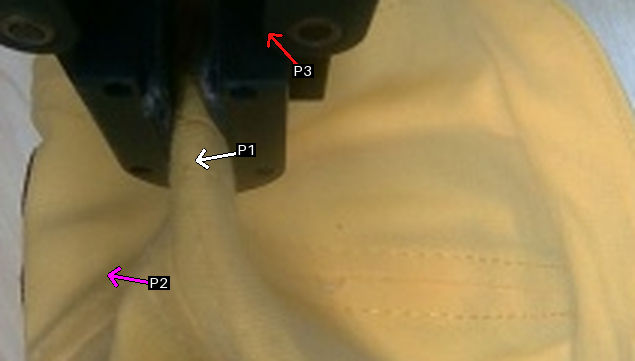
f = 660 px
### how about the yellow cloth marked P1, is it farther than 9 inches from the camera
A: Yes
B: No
B

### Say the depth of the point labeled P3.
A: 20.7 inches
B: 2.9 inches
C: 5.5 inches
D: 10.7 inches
B

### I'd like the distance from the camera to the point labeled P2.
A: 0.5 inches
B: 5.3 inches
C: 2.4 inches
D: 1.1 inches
B

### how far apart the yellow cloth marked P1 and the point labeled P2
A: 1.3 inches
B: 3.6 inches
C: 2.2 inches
C

